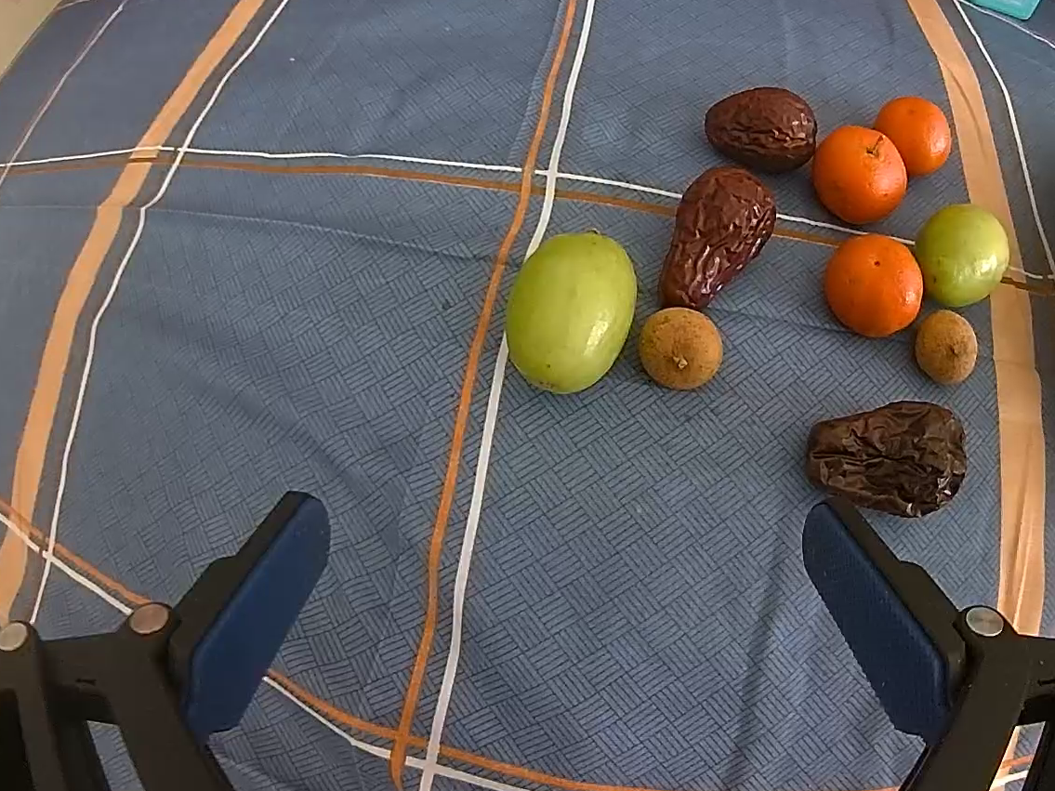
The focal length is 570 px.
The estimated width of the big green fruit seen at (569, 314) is 36 millimeters.
